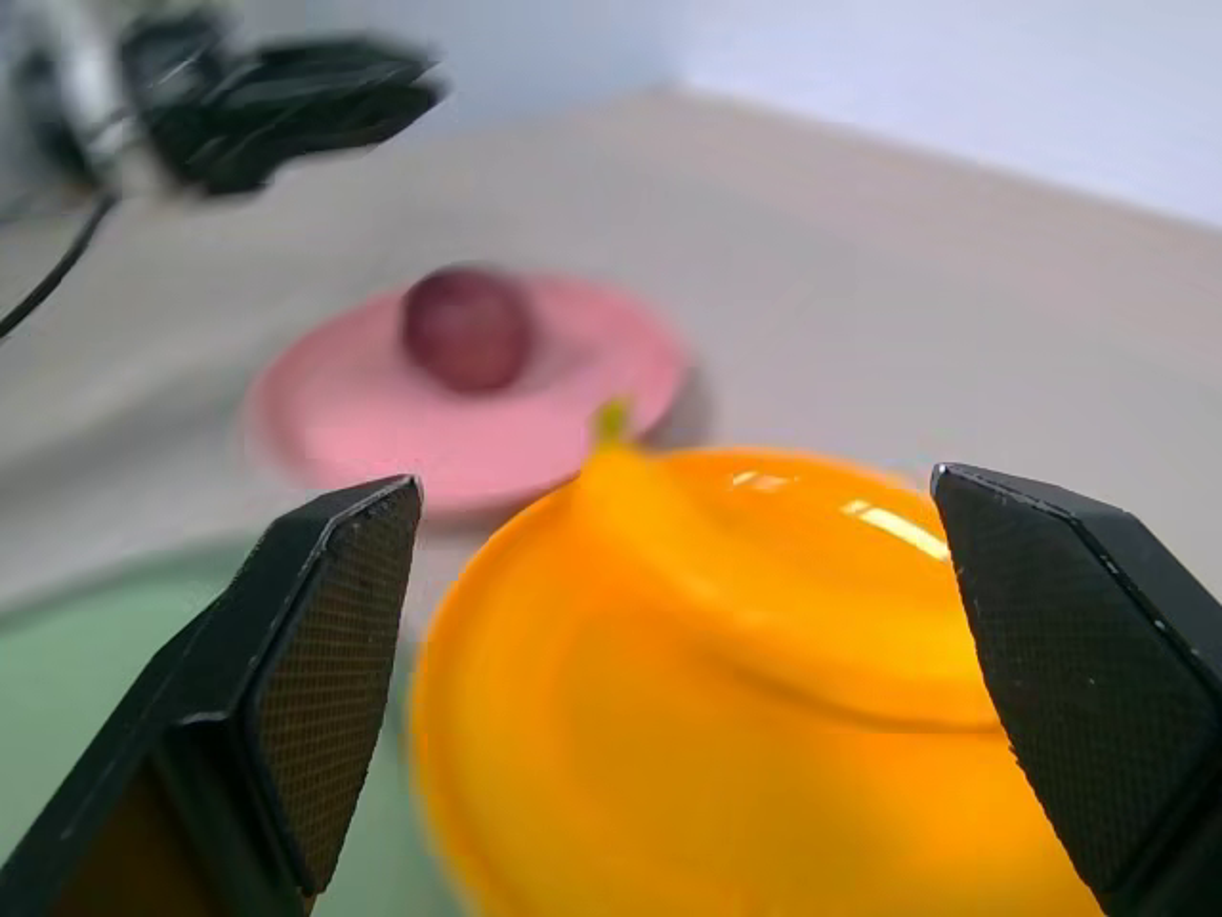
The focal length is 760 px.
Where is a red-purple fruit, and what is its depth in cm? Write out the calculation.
Location: (468, 323)
Edges: (403, 329), (533, 329)
Span in the image = 533 - 403 = 130 px
True span ≈ 6.4 cm
Distance from the camera = focal length × true span / span in the image = 760 × 6.4 / 130 = 37.4 cm
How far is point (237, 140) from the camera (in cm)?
28.4
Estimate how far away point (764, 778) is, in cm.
21.1
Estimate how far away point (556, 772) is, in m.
0.212
